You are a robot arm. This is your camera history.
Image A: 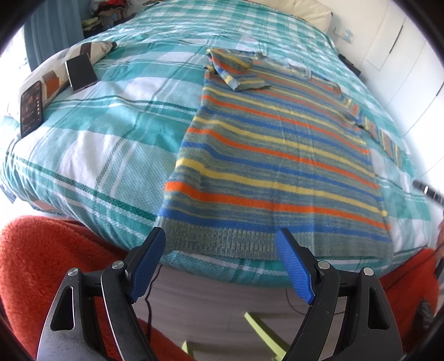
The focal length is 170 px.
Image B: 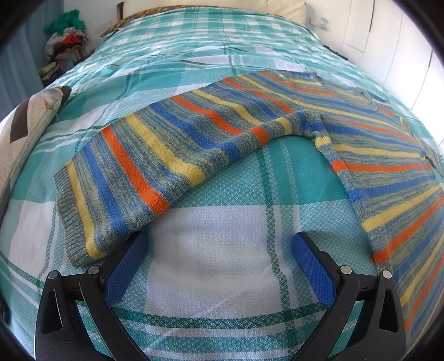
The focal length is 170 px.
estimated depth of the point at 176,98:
0.159 meters
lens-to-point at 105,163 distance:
0.110 meters
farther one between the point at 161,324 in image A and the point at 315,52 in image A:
The point at 315,52 in image A
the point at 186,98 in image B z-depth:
0.160 meters
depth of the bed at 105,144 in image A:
0.172 meters
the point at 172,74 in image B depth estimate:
0.212 meters
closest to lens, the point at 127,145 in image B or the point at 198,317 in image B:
The point at 198,317 in image B
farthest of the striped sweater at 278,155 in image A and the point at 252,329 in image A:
The point at 252,329 in image A
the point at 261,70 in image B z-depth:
0.232 meters
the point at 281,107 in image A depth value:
0.267 meters
